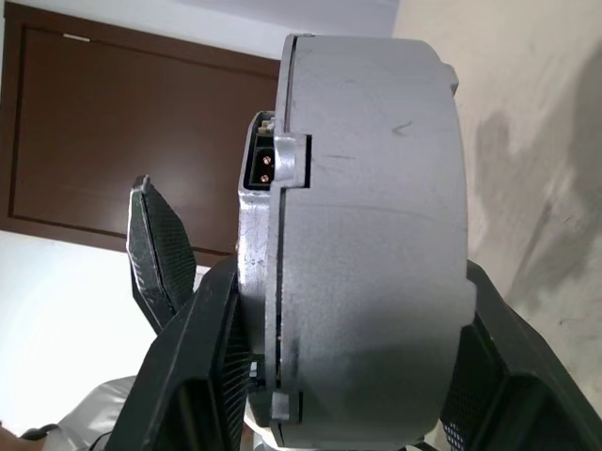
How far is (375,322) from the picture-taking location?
63mm

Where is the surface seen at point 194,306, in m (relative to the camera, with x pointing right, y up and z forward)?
(-0.020, -0.016, 0.072)

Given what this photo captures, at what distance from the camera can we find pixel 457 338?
6.4cm

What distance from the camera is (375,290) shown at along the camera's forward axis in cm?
6.3

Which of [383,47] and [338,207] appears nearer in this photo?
[338,207]

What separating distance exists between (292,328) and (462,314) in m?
0.03

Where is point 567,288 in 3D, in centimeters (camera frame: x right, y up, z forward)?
(11.4, -2.7, 15.5)

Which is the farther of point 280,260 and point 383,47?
point 383,47

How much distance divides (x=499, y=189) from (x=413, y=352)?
7.34 inches

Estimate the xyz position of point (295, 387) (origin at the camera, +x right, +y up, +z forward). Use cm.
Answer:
(0.0, -2.9, 6.5)

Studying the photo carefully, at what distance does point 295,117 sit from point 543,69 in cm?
18.5

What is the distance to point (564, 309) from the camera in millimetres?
154

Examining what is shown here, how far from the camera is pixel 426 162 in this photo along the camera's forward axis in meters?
0.07

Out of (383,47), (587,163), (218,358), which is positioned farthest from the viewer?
(587,163)

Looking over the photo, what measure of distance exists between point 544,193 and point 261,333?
0.553ft

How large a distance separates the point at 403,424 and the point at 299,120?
61 mm

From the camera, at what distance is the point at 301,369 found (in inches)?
2.53

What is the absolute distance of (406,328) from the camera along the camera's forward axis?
2.48 inches

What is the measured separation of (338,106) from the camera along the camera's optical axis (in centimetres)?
7.4

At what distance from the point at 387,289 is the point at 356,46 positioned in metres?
0.06

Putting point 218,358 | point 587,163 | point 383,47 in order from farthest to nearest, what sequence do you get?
point 587,163, point 383,47, point 218,358

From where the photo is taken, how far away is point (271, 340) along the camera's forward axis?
64mm

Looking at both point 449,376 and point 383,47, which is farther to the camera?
point 383,47
